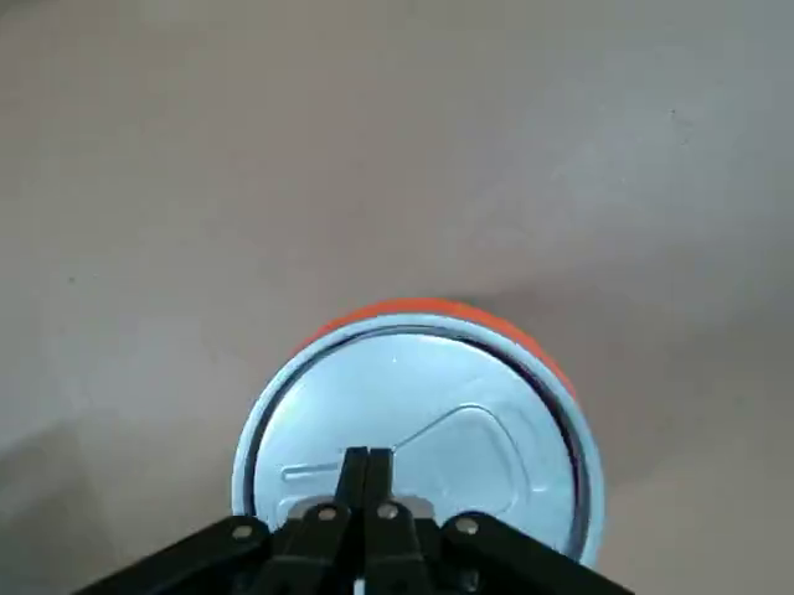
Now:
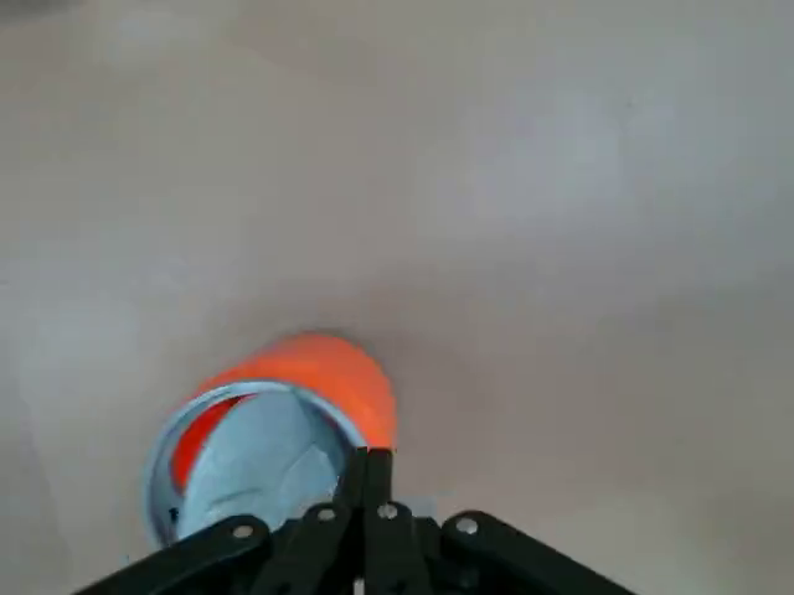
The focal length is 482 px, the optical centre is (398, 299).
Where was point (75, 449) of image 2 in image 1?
[132, 494]
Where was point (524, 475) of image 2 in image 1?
[720, 464]
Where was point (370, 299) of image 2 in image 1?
[479, 255]
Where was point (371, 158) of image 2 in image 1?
[457, 83]
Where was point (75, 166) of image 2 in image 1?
[110, 151]
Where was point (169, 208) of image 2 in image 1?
[221, 182]
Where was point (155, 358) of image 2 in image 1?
[220, 366]
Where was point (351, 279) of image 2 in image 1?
[452, 233]
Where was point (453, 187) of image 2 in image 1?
[564, 102]
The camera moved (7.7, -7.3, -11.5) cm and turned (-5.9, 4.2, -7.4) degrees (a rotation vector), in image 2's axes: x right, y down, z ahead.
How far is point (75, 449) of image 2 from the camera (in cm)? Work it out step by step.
In image 1: (132, 494)
Lens distortion: small
Corrected for the turn = (132, 494) rotated by (5.9, -4.2, 7.4) degrees = (73, 408)
Parallax in y = 408 - 449 = -41 px
Pixels from centre = 408 - 299 = 109 px
Depth = (focal length * move down - pixels from centre * move ahead) / parallax = (482 * (-7.3) - 109 * (-11.5)) / (-41) = (-3518.6 - (-1253.5)) / (-41) = -2265.1 / (-41) = 55.2 cm
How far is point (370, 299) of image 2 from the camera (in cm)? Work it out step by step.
In image 1: (479, 255)
Lens distortion: small
Corrected for the turn = (479, 255) rotated by (5.9, -4.2, 7.4) degrees = (452, 214)
Parallax in y = 214 - 299 = -85 px
Pixels from centre = 214 - 299 = -85 px
Depth = (focal length * move down - pixels from centre * move ahead) / parallax = (482 * (-7.3) - (-85) * (-11.5)) / (-85) = (-3518.6 - 977.5) / (-85) = -4496.1 / (-85) = 52.9 cm
